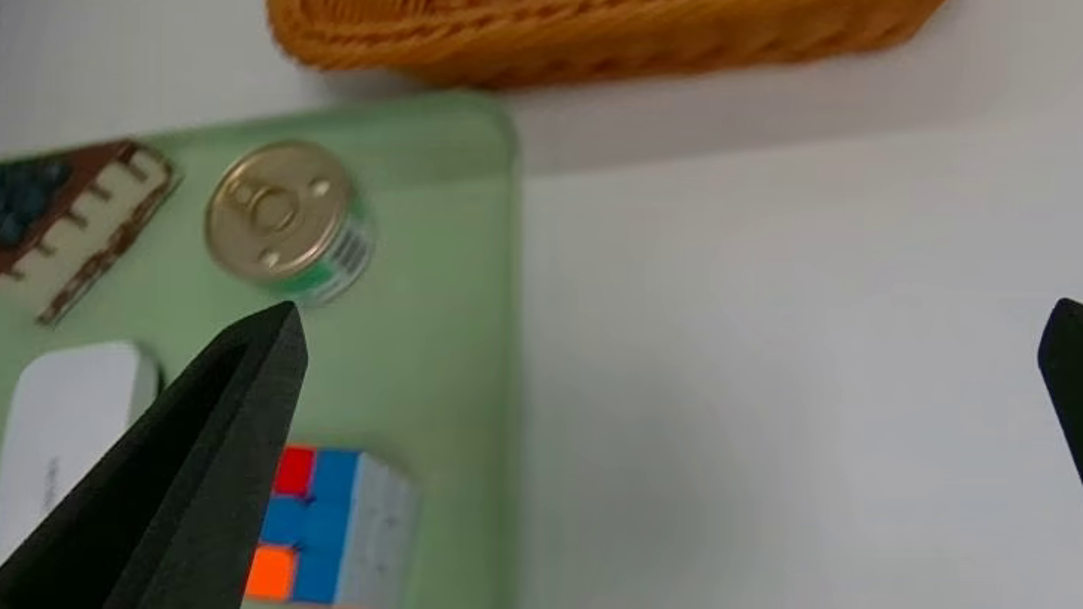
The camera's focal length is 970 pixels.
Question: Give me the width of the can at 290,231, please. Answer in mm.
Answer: ~72 millimetres

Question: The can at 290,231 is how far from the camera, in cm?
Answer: ~40.3 centimetres

